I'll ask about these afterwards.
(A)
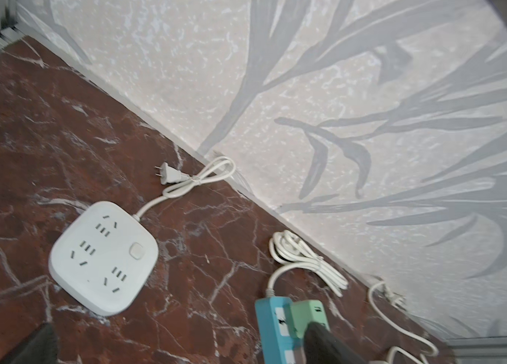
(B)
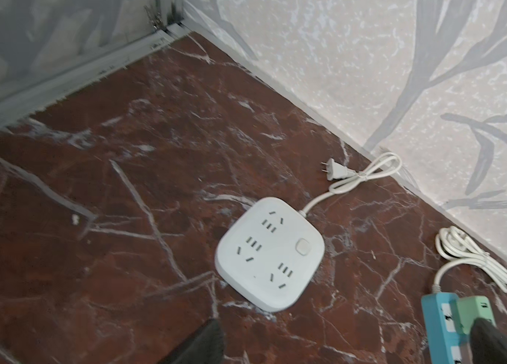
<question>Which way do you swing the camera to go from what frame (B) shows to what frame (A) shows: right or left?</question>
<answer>right</answer>
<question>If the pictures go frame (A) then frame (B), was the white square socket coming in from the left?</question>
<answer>yes</answer>
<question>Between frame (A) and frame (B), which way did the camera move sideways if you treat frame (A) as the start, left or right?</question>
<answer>left</answer>
